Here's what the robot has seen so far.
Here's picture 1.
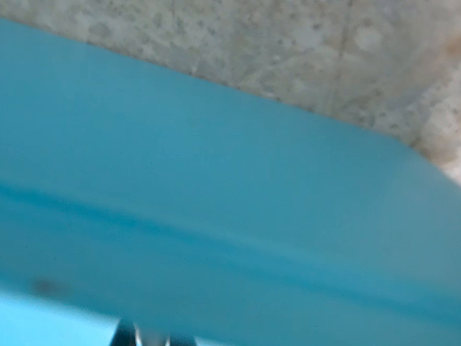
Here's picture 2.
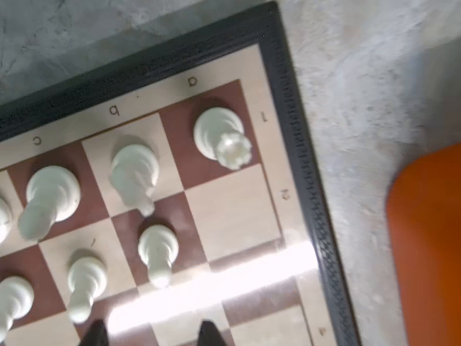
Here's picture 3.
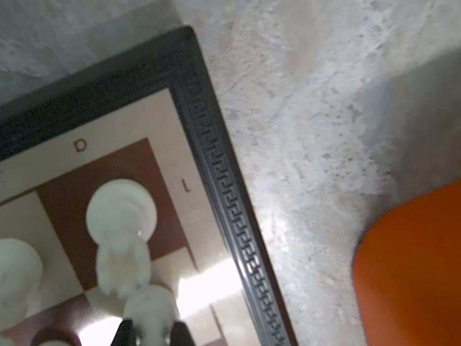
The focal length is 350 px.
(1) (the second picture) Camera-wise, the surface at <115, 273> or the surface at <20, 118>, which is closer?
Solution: The surface at <20, 118>
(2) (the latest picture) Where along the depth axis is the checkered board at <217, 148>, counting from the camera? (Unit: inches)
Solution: 3.8 inches
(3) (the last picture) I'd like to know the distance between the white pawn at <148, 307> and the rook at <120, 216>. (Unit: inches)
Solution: 1.0 inches
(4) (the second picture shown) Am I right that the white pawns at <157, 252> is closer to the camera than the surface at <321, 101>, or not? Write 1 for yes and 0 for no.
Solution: 1
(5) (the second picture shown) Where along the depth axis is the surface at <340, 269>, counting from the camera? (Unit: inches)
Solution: 6.5 inches
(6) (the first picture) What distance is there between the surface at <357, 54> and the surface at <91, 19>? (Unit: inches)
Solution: 2.2 inches
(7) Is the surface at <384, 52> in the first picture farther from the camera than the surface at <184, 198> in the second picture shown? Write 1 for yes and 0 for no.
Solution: 0
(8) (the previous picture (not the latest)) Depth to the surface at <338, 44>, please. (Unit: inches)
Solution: 5.9 inches
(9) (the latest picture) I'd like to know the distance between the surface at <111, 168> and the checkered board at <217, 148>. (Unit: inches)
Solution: 1.1 inches
